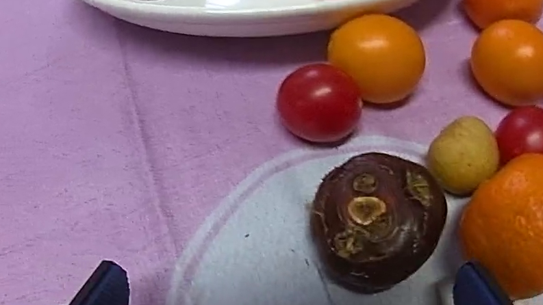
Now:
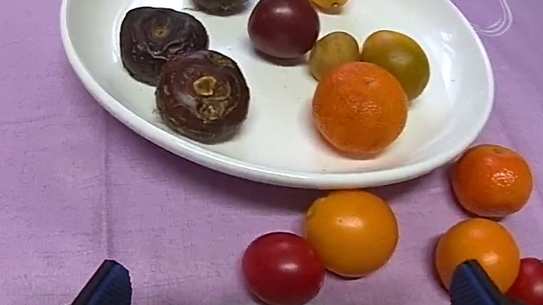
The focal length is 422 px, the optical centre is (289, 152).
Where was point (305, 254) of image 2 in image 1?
[335, 76]
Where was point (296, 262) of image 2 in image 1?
[329, 85]
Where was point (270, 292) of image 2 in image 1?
[311, 126]
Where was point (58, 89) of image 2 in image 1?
[68, 33]
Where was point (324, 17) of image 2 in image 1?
out of view
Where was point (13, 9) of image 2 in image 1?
out of view
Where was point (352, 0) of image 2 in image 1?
out of view
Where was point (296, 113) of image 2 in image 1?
out of view
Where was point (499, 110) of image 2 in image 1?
out of view
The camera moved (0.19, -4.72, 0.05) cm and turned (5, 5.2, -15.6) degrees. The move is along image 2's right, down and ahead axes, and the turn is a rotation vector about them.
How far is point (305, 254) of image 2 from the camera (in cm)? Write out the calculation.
Match in image 1: (335, 76)
Lens distortion: small
Without the rotation = (335, 76) rotated by (-5, -5.2, 15.6) degrees = (310, 123)
Disparity in y = 123 - 254 = -131 px
Pixels from centre = 123 - 152 = -29 px
Depth = (focal length × move down - pixels from centre × move ahead) / disparity = (422 × (-4.72) - (-29) × 0.05) / (-131) = (-1991.84 - (-1.45)) / (-131) = -1990.39 / (-131) = 15.2 cm
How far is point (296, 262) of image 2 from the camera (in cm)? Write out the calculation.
Match in image 1: (329, 85)
Lens distortion: small
Without the rotation = (329, 85) rotated by (-5, -5.2, 15.6) degrees = (302, 130)
Disparity in y = 130 - 262 = -132 px
Pixels from centre = 130 - 152 = -22 px
Depth = (focal length × move down - pixels from centre × move ahead) / disparity = (422 × (-4.72) - (-22) × 0.05) / (-132) = (-1991.84 - (-1.1)) / (-132) = -1990.74 / (-132) = 15.1 cm
